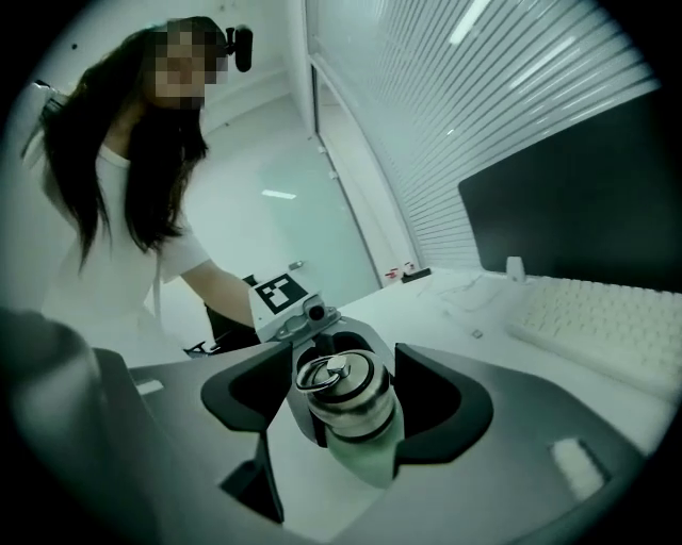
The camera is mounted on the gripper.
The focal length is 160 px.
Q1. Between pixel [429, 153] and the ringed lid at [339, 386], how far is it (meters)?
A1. Approx. 0.581 meters

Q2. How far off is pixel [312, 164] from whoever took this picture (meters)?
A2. Approx. 1.499 meters

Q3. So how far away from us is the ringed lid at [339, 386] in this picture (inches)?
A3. Approx. 3.4 inches

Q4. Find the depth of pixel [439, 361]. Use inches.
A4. Approx. 2.7 inches

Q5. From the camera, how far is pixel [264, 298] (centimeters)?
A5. Approx. 18.6 centimeters

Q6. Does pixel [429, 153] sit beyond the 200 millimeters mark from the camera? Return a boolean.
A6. True

